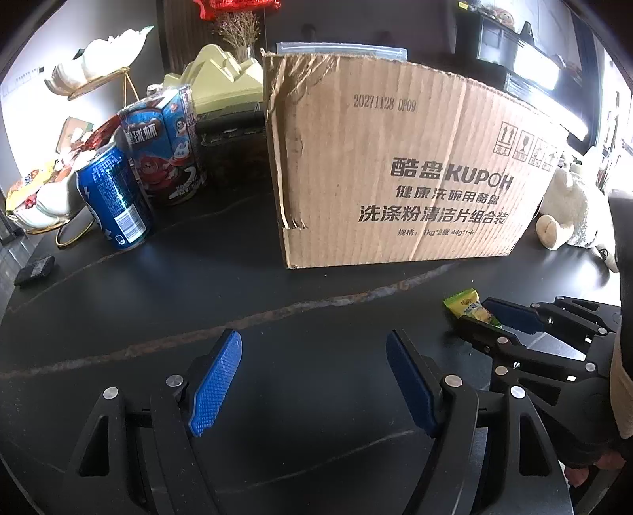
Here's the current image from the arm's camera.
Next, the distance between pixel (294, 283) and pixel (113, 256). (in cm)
21.7
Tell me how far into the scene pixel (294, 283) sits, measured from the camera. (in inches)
7.4
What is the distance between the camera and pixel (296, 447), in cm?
11.4
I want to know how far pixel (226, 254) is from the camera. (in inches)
8.1
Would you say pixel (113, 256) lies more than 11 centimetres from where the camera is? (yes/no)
yes
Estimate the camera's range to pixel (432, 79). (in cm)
8.1
